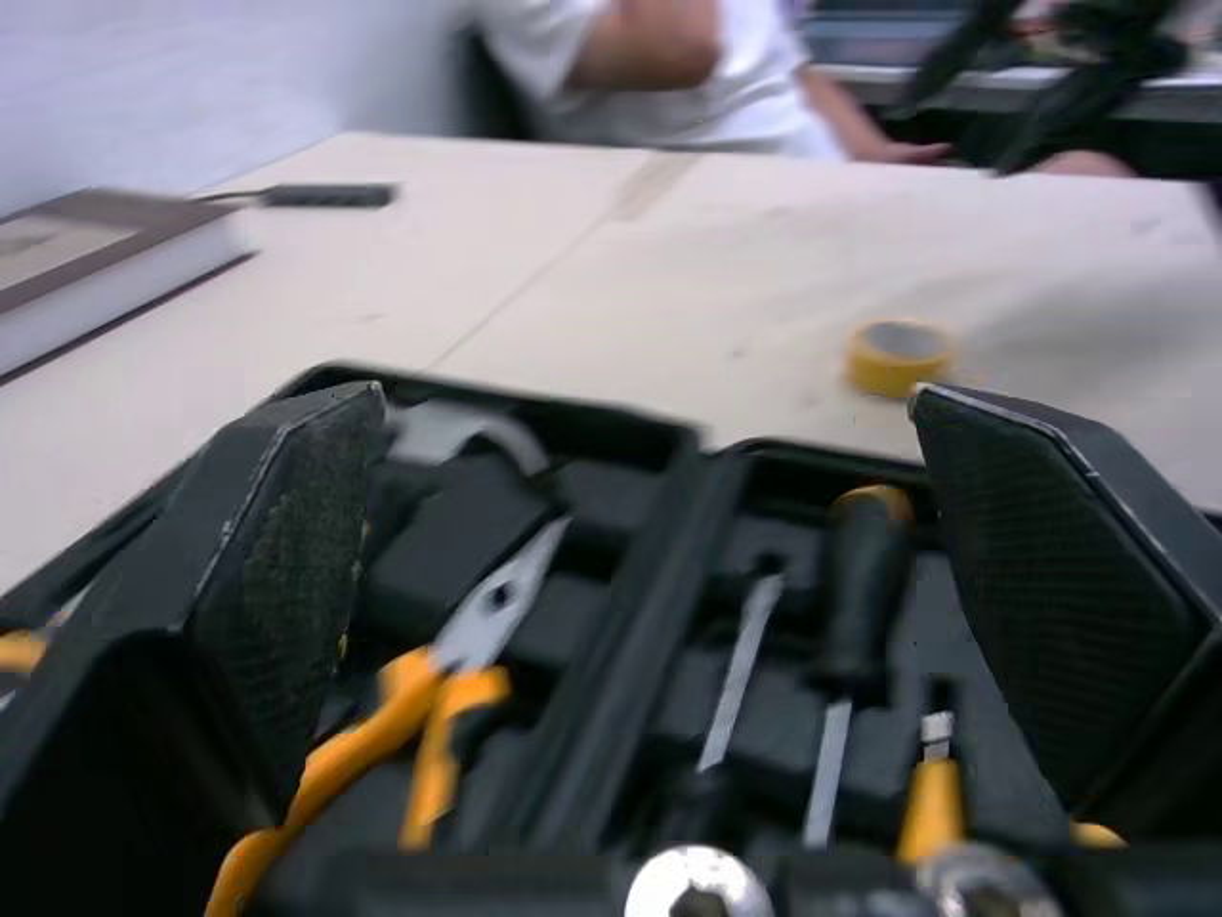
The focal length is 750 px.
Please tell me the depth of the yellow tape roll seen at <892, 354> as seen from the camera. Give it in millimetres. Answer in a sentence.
From the viewpoint of this photo, the yellow tape roll seen at <892, 354> is 345 millimetres away.

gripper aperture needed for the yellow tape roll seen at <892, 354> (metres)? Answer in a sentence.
The breadth of the yellow tape roll seen at <892, 354> is about 0.043 metres.

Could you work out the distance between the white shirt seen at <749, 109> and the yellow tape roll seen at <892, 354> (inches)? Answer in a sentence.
Taking depth into account, the white shirt seen at <749, 109> and the yellow tape roll seen at <892, 354> are 26.0 inches apart.

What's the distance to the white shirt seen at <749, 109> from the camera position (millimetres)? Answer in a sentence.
The white shirt seen at <749, 109> has a depth from the camera of 892 millimetres.

